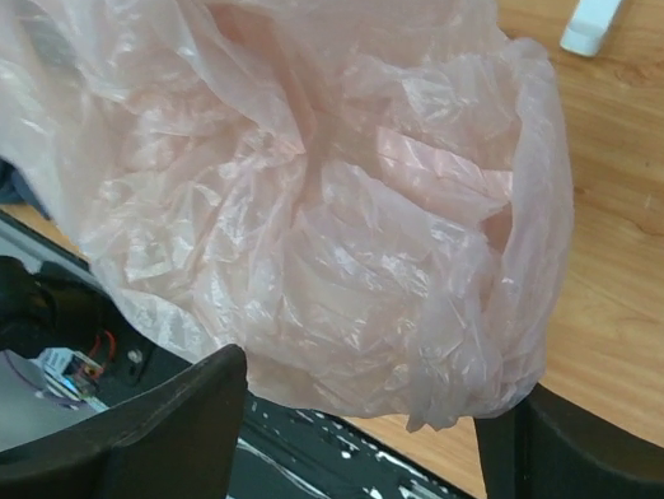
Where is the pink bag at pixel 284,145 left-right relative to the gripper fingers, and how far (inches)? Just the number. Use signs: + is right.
-0.7
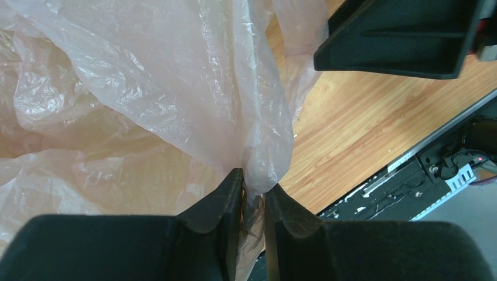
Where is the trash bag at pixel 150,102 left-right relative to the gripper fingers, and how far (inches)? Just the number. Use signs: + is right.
-3.2
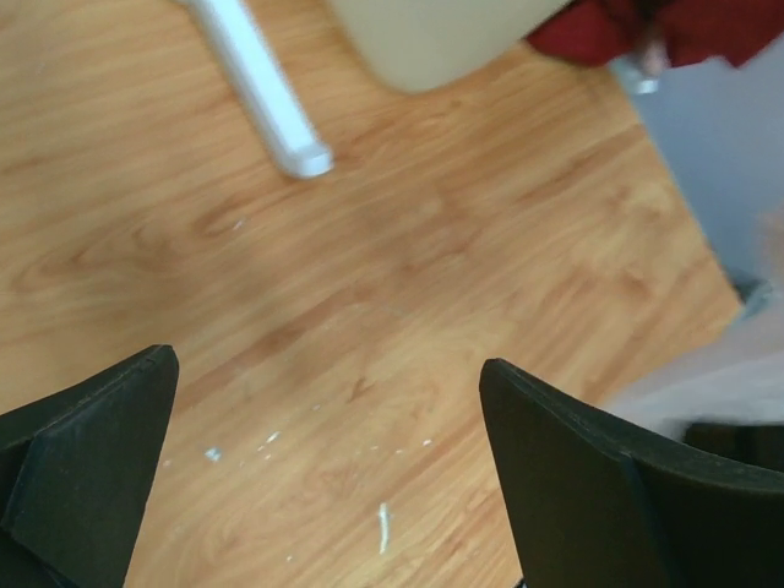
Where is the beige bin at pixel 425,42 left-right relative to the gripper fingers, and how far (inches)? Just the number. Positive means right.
2.7
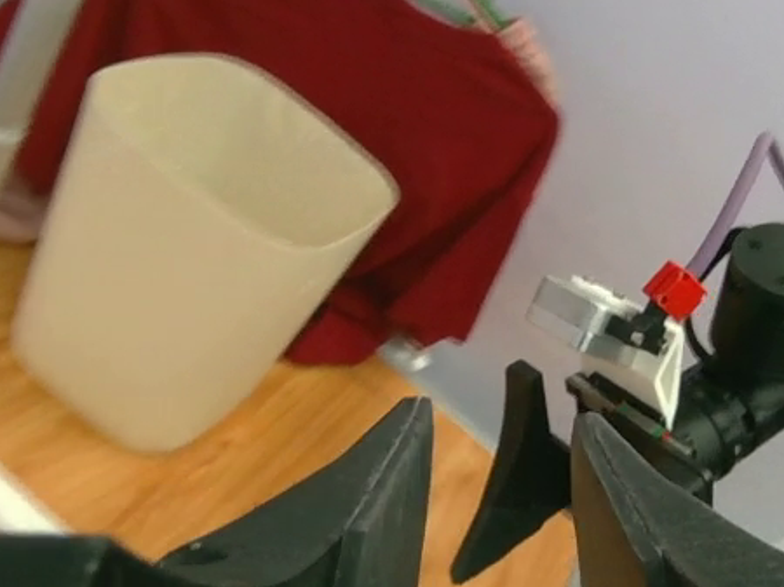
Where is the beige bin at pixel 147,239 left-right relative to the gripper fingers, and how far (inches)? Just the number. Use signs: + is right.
-9.8
